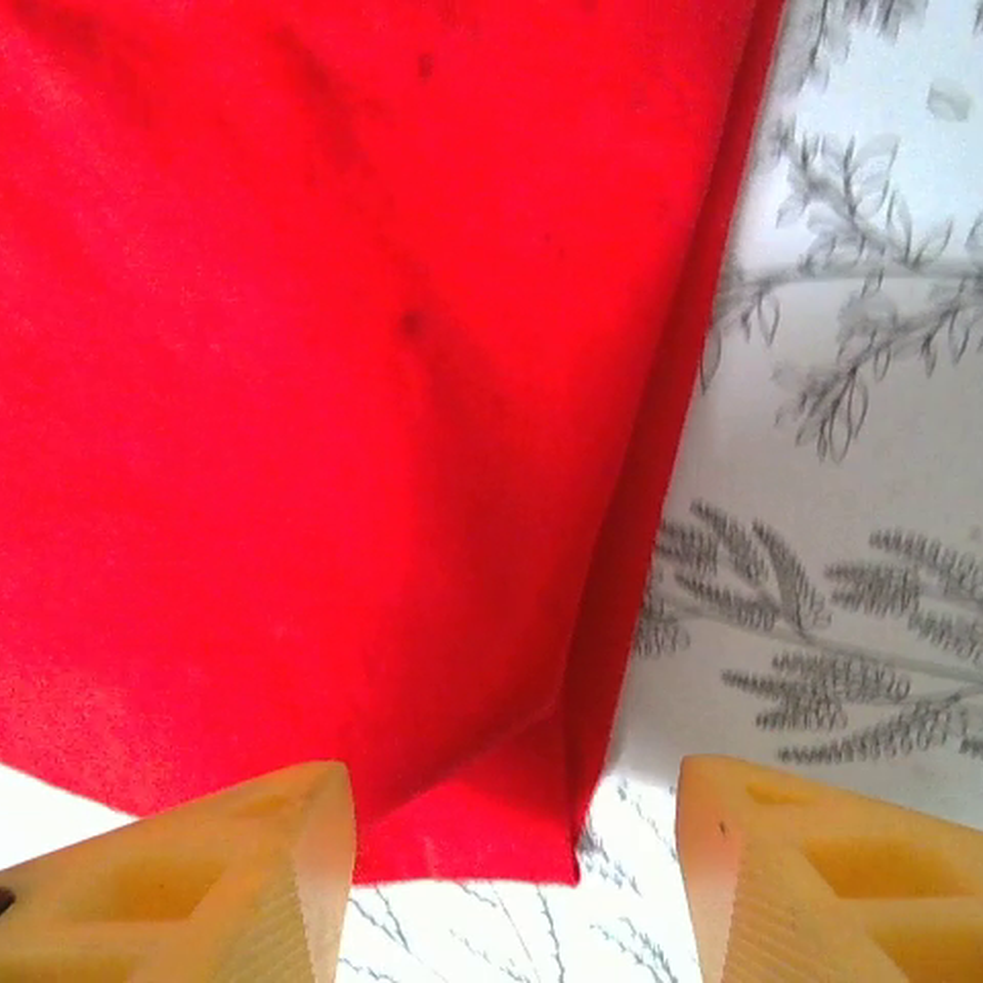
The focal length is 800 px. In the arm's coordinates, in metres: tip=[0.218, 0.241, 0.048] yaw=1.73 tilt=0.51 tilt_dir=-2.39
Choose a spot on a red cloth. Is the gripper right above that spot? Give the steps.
Red cloth: pixel (275, 326)
Spot straight below the gripper: (578, 711)
Error right in the image ≈ -0.042 m
Error up in the image ≈ 0.061 m
Image right, in the arm's axes = (cos(yaw), sin(yaw)) = (cos(1.73), sin(1.73)) = (-0.159, 0.987)
Image up, in the arm's axes = (-sin(yaw), cos(yaw)) = (-0.987, -0.159)
Move = error right * image right + error up * image up = -0.042 * (-0.159, 0.987) + 0.061 * (-0.987, -0.159) = (-0.054, -0.051) m
Goal = tip + move = (0.218, 0.241) + (-0.054, -0.051) = (0.164, 0.190) m
Distance to move = sqrt((-0.054)^2 + (-0.051)^2) = 0.074 m
Lined up (within 0.02 m)? 0.074 >= 0.02, so no
